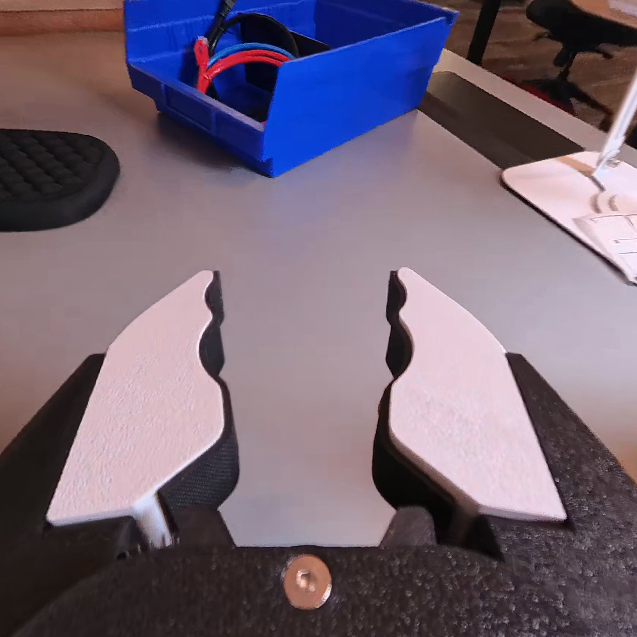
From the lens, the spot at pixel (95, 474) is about 6.6 cm away.
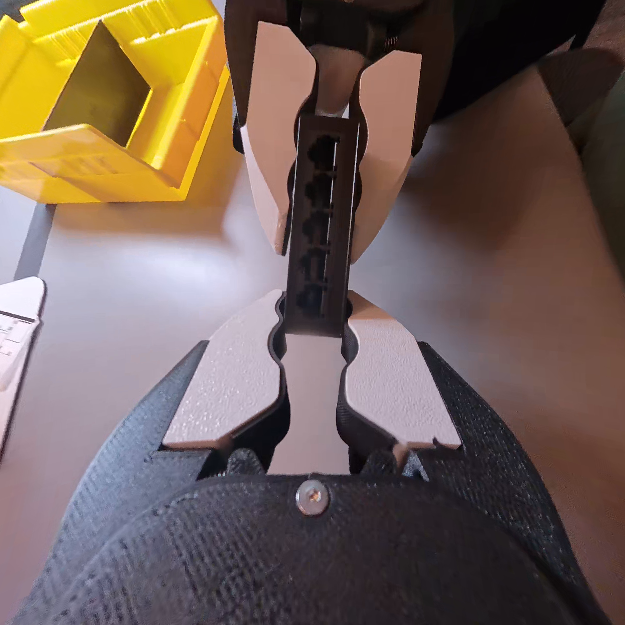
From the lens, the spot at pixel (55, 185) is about 31.7 cm away.
